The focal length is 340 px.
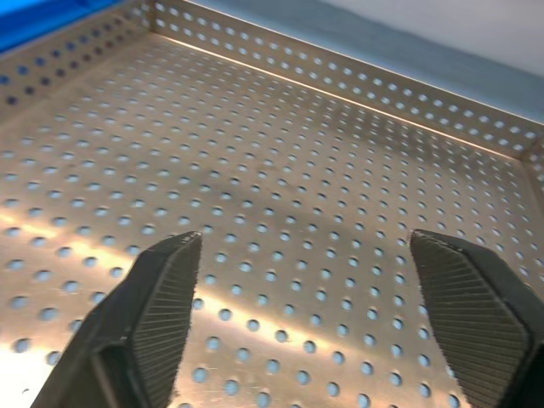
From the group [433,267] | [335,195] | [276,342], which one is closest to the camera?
[433,267]

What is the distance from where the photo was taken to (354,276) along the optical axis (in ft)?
0.683

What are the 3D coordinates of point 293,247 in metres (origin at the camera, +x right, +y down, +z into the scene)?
(0.016, 0.028, 0.213)

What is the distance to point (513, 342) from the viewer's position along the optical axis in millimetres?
60

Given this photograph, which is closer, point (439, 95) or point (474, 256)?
point (474, 256)

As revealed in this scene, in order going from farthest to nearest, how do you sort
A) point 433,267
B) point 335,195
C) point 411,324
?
1. point 335,195
2. point 411,324
3. point 433,267

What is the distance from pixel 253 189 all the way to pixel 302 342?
0.357 feet

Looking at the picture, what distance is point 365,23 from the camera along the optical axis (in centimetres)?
49.7

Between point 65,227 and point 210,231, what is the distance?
0.081m

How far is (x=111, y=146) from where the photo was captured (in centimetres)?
23.6

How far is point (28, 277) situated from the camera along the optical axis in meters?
0.166

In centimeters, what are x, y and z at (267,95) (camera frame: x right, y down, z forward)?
(-0.1, -10.3, 32.3)

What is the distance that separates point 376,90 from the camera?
334 millimetres

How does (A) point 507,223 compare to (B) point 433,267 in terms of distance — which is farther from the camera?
(A) point 507,223

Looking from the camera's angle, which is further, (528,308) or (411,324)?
(411,324)

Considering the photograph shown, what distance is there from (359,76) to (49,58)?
10.36 inches

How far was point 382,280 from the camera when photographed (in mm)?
211

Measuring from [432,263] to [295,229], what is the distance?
0.136 m

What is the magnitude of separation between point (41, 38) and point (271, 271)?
0.226 m

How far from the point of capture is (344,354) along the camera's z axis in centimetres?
17.6

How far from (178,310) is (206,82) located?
10.80 inches

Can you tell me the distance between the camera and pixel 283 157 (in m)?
0.267

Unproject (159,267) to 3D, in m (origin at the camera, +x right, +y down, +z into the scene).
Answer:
(-0.024, 0.014, 0.074)
